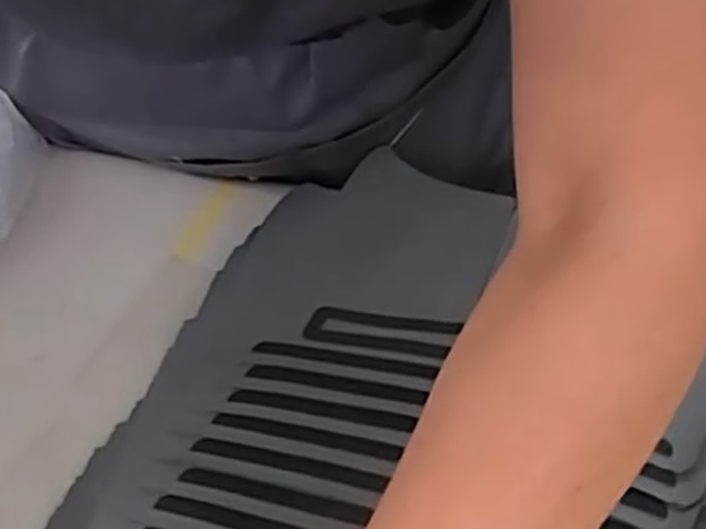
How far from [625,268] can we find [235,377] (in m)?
0.27

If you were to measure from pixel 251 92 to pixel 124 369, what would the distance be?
173 millimetres

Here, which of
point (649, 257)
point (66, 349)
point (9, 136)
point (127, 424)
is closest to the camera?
point (649, 257)

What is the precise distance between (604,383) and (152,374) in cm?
29.3

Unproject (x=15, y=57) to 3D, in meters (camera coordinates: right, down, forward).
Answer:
(-0.184, -0.113, 0.452)

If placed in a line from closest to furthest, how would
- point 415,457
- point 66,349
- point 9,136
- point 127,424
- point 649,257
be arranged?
point 649,257, point 415,457, point 127,424, point 66,349, point 9,136

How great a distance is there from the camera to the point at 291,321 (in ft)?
1.57

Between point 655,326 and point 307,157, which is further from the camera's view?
point 307,157

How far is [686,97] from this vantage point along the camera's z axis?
0.23m

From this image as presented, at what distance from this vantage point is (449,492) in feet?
0.84

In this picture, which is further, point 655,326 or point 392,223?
point 392,223

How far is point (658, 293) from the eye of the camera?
24.0 cm

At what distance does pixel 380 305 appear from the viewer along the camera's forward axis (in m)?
0.49

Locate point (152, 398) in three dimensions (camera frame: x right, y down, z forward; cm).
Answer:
(-11.1, 7.4, 45.5)

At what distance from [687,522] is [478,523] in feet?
0.55

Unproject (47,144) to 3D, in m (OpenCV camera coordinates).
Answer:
(-0.220, -0.086, 0.595)

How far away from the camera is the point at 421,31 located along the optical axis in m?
0.46

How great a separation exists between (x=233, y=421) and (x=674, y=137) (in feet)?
0.93

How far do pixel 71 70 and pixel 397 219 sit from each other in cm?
20.6

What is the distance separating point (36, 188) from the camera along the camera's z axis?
576 mm

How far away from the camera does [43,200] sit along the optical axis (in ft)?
1.91

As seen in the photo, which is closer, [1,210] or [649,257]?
[649,257]

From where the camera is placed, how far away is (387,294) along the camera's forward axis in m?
0.50
